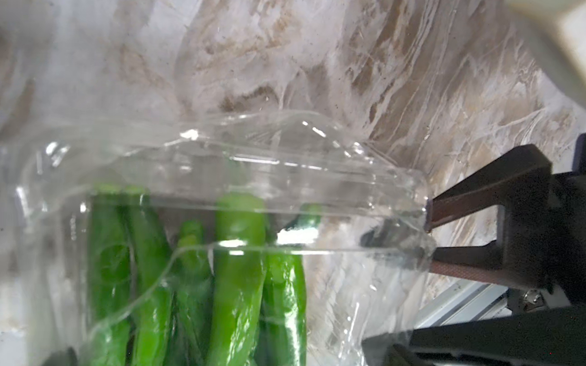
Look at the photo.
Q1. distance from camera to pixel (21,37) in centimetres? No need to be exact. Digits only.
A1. 9

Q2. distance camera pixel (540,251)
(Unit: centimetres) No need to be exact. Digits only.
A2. 16

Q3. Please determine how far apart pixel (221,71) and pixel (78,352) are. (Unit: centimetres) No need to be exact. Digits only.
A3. 11

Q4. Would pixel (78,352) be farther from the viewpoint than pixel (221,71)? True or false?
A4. false

